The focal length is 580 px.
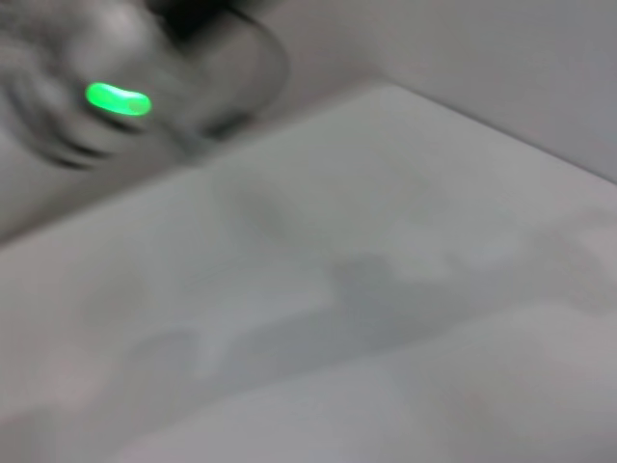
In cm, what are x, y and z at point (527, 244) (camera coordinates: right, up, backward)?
(14.6, -0.8, -40.3)

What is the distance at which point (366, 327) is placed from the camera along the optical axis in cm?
38.5

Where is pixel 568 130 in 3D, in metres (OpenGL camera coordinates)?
(0.191, 0.077, -0.444)

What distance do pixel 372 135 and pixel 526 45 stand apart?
0.182 m

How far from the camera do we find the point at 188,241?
20.68 inches

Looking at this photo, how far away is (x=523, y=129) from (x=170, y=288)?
321 mm

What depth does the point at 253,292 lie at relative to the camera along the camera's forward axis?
447 mm

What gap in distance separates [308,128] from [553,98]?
26.6 cm

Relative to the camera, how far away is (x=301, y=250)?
18.55 inches

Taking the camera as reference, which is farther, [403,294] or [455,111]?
[455,111]

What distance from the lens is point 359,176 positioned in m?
0.531

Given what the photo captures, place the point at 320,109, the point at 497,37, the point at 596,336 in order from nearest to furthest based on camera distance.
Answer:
the point at 596,336, the point at 497,37, the point at 320,109

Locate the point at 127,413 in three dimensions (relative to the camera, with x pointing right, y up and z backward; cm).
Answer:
(-12.3, -11.8, -38.6)

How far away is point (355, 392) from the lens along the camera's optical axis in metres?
0.346

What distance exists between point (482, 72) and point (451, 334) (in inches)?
9.57

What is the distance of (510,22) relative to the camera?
0.434 metres

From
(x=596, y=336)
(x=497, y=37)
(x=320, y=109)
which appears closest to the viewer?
(x=596, y=336)

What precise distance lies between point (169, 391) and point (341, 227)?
0.185 metres

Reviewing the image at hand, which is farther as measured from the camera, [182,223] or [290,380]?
[182,223]

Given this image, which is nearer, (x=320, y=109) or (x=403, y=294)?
(x=403, y=294)

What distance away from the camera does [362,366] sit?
359mm

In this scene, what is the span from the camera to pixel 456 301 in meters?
0.383

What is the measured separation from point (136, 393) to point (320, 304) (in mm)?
139
